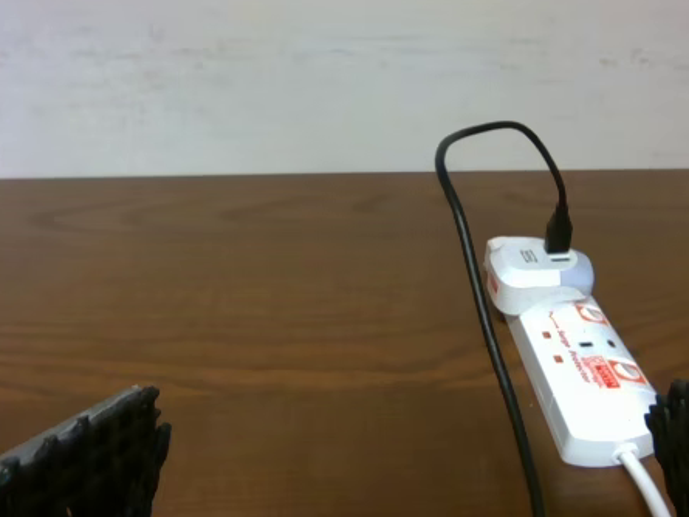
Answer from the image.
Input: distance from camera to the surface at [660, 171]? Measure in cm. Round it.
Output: 59
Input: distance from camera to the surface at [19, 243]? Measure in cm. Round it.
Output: 51
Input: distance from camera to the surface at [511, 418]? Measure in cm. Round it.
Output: 28
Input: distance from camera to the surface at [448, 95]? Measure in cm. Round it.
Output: 56
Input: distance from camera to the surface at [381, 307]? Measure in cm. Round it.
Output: 39
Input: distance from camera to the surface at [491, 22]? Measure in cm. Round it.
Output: 52
